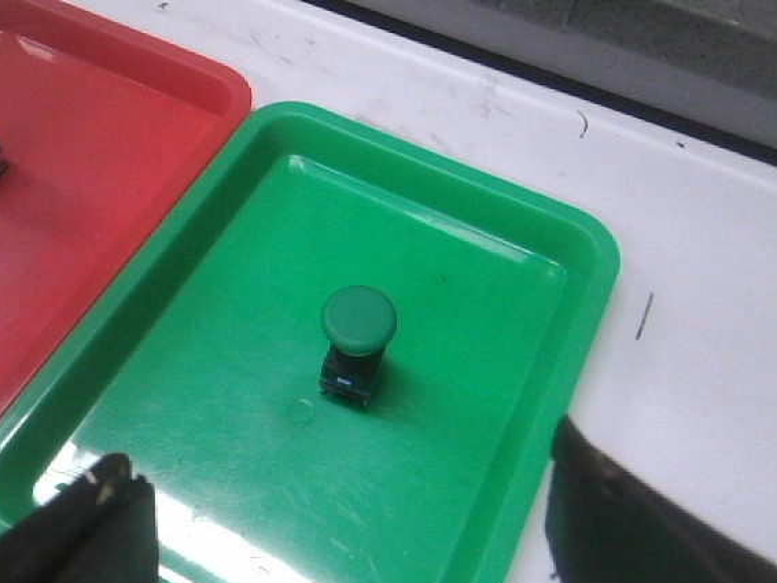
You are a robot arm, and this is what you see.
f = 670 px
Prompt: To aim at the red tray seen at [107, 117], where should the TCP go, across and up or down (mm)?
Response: 169 to the left; 31 up

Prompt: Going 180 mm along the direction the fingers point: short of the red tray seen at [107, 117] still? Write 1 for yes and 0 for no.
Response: 1

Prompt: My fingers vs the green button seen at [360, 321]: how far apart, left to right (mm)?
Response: 9 to the right

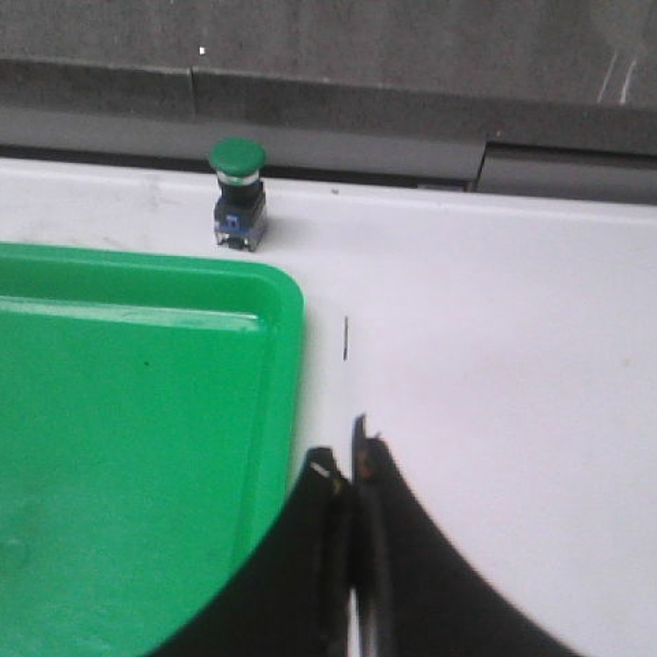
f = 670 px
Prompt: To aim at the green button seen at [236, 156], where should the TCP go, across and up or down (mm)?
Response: 73 to the left; 10 up

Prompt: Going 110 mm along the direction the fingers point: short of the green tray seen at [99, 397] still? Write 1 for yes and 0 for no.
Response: 1

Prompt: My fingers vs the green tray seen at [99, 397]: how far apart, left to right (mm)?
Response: 145 to the left

